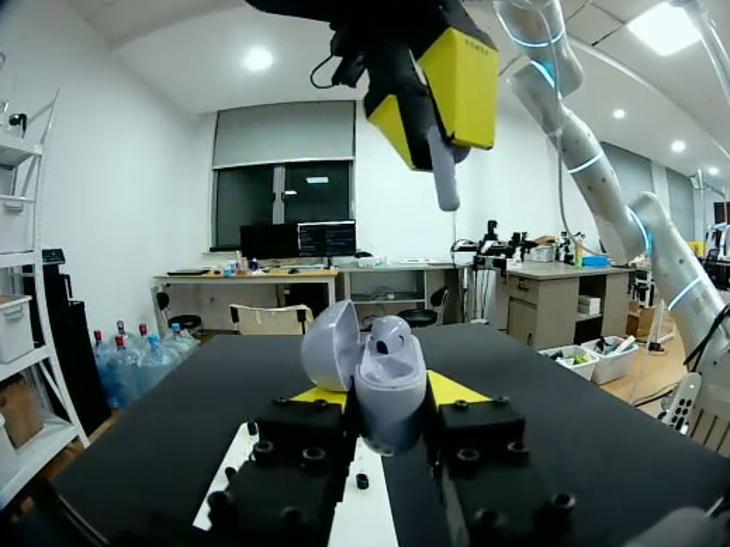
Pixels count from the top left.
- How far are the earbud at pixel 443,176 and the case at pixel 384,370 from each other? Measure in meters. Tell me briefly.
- roughly 0.07 m
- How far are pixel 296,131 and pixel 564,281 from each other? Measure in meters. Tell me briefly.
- roughly 2.88 m
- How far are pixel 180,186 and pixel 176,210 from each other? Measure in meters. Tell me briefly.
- roughly 0.27 m
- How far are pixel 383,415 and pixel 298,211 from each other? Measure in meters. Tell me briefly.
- roughly 3.10 m
